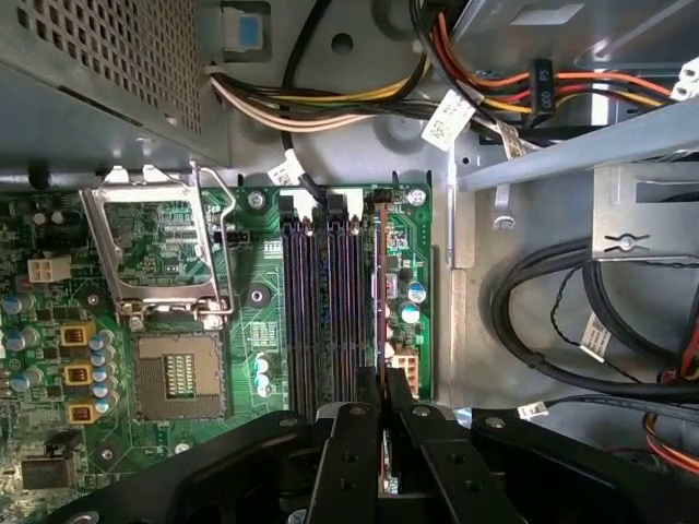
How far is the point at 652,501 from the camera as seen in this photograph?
0.247ft

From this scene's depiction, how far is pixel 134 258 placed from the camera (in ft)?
0.64

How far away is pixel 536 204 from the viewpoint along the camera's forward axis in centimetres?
21.1

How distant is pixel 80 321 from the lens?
0.20 m

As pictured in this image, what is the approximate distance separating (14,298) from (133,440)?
0.08 metres

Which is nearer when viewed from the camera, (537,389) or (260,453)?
(260,453)

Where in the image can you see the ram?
(382, 284)

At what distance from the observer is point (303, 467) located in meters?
0.11

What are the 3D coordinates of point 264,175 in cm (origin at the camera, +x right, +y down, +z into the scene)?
(-4.0, -4.3, 20.2)

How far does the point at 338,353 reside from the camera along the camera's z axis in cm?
19.7

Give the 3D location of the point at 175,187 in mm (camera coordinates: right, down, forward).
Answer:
(-68, -31, 167)

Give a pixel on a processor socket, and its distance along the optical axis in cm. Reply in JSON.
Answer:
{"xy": [180, 377], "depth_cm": 20.1}

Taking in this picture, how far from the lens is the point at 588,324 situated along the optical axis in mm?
215

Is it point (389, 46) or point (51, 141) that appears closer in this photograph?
point (51, 141)

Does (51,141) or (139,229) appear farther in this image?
(139,229)

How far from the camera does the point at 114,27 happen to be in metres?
0.10

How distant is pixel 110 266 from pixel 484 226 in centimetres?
17.1

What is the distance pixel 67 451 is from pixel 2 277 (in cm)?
8.6

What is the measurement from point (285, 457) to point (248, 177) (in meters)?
0.14
